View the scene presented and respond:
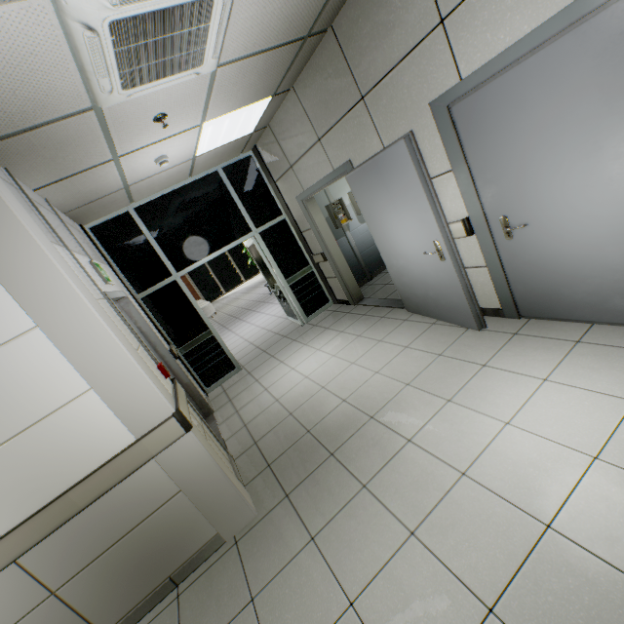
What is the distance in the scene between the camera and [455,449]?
222 centimetres

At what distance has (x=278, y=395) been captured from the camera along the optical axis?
13.9ft

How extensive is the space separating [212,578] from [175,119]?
4.00 m

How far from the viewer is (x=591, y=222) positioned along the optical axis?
7.26 feet

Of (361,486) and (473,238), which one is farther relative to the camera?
(473,238)

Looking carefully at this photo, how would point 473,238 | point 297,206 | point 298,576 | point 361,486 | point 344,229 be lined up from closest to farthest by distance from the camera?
point 298,576 → point 361,486 → point 473,238 → point 297,206 → point 344,229

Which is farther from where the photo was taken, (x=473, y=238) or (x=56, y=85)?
(x=473, y=238)

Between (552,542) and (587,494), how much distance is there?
0.33 meters

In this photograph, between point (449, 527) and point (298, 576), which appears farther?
point (298, 576)

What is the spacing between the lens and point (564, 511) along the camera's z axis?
63.4 inches

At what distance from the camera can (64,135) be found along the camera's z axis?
241cm

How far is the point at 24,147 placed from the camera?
7.56 ft

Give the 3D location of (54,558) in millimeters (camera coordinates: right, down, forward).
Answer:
(-1684, 1607, 2037)

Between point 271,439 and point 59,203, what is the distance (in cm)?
354

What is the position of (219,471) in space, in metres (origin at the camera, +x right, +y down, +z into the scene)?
(-0.72, 1.25, 2.44)

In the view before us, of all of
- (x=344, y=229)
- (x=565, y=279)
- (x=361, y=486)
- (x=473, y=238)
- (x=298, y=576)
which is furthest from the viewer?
(x=344, y=229)

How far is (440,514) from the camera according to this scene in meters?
1.90

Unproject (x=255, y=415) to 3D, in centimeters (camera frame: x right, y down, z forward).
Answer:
(-73, 135, 405)

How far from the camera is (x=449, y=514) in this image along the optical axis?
1.87m

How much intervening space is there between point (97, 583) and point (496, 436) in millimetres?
2936

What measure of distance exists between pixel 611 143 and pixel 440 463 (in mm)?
2306

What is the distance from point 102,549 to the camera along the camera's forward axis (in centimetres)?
215

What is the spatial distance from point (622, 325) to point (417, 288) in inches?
72.5
